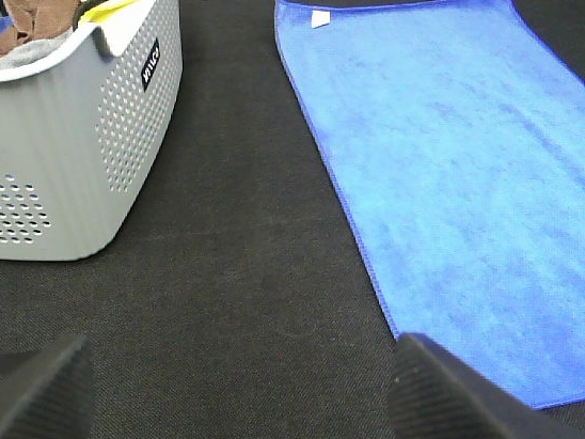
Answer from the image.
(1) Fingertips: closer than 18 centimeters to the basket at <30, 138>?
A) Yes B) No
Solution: B
